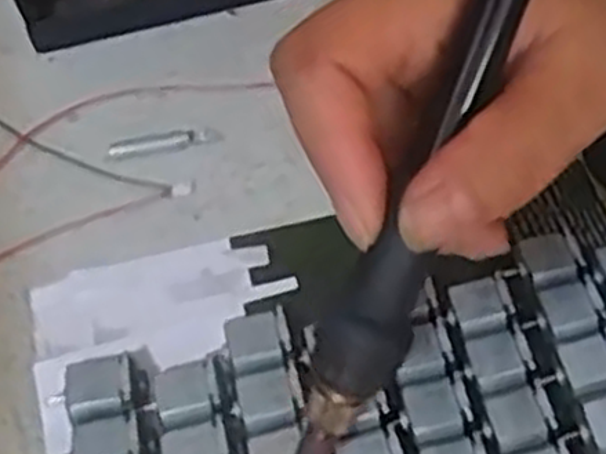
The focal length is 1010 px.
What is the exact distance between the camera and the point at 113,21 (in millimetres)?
417

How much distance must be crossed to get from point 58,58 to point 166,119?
0.06 meters

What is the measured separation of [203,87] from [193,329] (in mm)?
111

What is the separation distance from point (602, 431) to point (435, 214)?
115mm

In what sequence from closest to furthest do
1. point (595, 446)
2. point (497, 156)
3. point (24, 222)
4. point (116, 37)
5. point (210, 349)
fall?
point (497, 156)
point (595, 446)
point (210, 349)
point (24, 222)
point (116, 37)

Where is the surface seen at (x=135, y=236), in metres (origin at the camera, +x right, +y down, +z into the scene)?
(-0.058, 0.003, 0.363)

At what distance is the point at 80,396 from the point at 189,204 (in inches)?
3.44

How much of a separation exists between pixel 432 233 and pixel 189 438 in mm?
117

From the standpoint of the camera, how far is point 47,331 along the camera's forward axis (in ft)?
1.12

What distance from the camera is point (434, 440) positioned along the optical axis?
29.7 cm

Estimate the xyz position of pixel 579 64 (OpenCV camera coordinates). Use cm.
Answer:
(6.4, -3.8, 22.5)

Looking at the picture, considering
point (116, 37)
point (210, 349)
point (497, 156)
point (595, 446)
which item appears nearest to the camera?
point (497, 156)

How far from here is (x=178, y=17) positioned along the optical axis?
423 mm

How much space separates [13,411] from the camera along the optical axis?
32.7 cm

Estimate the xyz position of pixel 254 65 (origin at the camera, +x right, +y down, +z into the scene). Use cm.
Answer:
(-1.9, -6.6, 41.2)

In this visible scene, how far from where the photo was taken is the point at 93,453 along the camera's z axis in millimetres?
300

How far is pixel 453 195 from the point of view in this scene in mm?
216

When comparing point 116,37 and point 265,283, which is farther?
point 116,37

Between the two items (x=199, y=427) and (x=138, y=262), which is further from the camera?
(x=138, y=262)

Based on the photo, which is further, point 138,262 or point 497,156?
point 138,262

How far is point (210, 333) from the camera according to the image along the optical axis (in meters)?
0.33

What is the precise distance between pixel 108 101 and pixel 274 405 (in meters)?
0.15

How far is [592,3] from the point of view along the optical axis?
23.2 cm
